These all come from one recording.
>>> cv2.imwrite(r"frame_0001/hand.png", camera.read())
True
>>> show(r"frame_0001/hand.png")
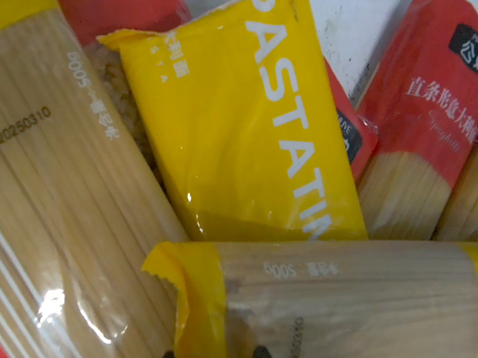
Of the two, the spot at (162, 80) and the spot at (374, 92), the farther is the spot at (374, 92).
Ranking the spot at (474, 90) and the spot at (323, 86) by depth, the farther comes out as the spot at (474, 90).
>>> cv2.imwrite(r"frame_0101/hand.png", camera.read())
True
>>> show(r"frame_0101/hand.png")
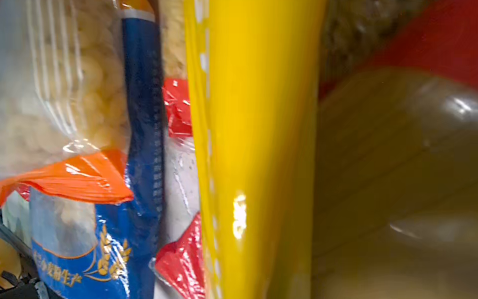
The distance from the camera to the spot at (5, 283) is 0.515 m.
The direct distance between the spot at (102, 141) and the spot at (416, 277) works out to 0.153 m.
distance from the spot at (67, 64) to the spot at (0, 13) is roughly 0.075 m
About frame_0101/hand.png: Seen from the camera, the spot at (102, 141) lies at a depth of 0.180 m.
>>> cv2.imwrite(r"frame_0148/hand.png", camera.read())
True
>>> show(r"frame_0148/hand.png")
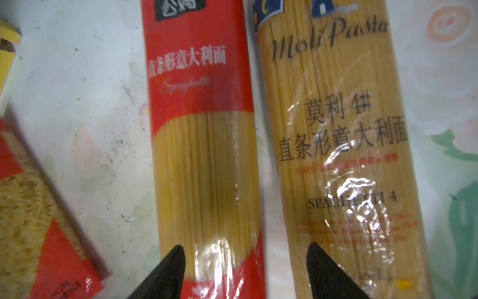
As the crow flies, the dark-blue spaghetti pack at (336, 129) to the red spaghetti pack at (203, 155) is 0.083 m.
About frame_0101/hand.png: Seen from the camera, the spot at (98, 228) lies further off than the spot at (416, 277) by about 0.128 m.
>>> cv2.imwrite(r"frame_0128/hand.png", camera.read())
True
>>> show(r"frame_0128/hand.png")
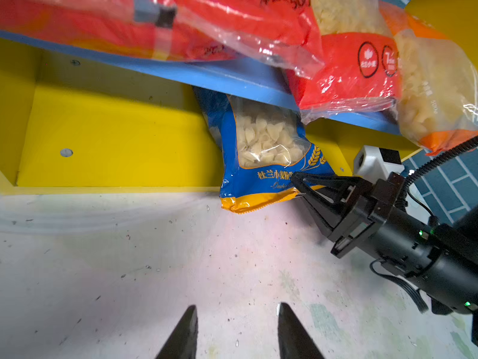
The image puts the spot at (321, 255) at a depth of 0.288 m.
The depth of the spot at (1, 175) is 0.151 m.
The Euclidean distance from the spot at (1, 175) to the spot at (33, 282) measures 0.080 m.
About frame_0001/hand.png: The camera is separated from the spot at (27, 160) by 0.094 m.
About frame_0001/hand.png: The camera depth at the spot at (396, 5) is 0.226 m.
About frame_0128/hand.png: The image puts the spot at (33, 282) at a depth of 0.149 m.
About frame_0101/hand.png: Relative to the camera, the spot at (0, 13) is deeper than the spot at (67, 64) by 0.030 m.
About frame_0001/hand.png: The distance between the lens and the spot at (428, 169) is 0.187 m.
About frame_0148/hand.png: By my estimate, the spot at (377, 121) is 0.093 m from the camera.
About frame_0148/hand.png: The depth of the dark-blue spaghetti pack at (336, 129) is 0.098 m.
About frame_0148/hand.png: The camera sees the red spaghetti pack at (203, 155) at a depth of 0.114 m.
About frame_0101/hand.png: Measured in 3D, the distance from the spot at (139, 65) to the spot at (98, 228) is 0.110 m.
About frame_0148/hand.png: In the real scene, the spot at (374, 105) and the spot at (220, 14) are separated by 0.108 m, point to point.
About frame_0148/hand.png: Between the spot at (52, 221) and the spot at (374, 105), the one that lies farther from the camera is the spot at (52, 221).
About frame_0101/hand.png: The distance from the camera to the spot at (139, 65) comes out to 0.216 m.
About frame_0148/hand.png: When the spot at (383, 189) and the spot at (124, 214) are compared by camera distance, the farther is the spot at (124, 214).
